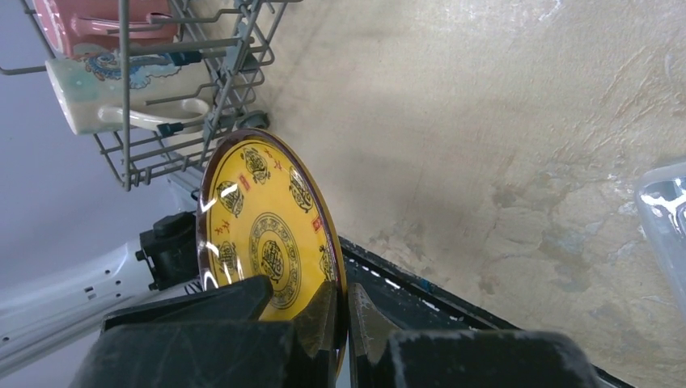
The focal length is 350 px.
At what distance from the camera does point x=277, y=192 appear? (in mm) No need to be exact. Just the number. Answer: 182
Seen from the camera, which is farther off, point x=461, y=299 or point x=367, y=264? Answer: point x=367, y=264
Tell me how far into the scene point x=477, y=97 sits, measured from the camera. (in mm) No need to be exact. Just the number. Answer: 232
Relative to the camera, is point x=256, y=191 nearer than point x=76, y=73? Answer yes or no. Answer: Yes
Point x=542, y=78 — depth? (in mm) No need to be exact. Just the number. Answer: 201
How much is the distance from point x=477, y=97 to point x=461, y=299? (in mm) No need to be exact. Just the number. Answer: 173
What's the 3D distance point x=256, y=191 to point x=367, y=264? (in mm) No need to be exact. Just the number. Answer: 213
